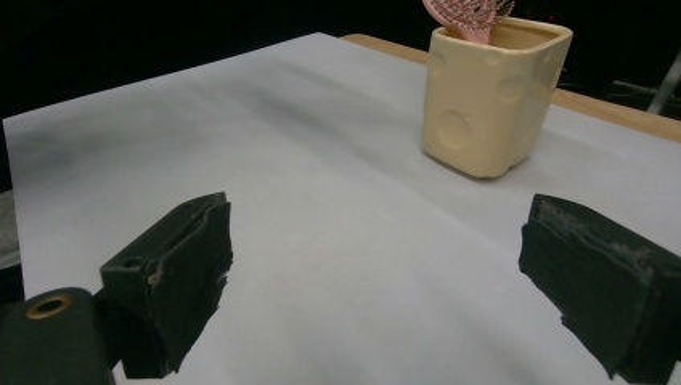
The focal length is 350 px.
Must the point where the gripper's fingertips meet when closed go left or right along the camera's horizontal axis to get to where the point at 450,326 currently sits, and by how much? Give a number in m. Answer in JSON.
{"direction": "right", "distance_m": 0.054}

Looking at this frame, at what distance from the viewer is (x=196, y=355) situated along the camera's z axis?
0.630 ft

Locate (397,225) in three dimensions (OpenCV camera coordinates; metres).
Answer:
(0.043, 0.025, 0.260)

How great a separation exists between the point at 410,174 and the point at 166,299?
0.862 ft

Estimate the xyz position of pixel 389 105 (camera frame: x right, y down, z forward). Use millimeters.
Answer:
(59, -104, 416)

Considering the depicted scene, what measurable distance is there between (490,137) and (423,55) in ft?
1.18

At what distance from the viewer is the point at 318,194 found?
293 millimetres

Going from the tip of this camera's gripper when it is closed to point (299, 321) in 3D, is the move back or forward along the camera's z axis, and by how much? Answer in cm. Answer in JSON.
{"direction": "forward", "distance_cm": 9.2}

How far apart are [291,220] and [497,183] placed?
172mm

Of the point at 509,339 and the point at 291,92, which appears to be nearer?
the point at 509,339

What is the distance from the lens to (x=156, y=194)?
1.003 ft

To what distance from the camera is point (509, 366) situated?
17.8 cm

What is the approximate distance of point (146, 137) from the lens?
38.9 centimetres

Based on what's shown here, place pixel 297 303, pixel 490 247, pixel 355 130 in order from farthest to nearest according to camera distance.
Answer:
pixel 355 130 > pixel 490 247 > pixel 297 303

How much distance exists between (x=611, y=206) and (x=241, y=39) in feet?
2.24

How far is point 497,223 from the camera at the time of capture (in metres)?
0.26

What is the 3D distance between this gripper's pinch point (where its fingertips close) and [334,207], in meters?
0.17

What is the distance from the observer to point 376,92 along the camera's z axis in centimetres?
44.5

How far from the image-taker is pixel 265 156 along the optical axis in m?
0.34

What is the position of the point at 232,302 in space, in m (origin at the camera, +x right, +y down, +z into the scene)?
(-0.067, 0.069, 0.217)

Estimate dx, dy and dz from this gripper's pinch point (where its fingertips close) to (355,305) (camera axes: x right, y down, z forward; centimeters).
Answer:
(0.1, 6.2, 9.8)

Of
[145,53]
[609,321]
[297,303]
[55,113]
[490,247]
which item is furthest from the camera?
[145,53]

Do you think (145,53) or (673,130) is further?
(145,53)

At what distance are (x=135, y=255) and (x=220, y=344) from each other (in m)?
0.15

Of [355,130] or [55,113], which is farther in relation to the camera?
[55,113]

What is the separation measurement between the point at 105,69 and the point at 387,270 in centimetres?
63.6

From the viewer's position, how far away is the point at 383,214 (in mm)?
270
